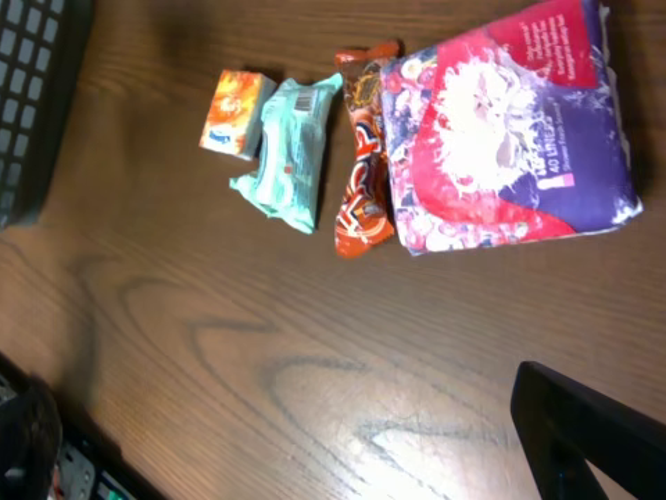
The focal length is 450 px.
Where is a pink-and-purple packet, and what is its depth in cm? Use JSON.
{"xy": [508, 145], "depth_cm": 24.0}
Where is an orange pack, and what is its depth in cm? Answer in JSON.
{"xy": [364, 228], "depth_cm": 30.2}
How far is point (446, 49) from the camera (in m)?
0.273
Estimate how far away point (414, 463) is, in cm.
31.2
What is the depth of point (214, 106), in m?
0.414
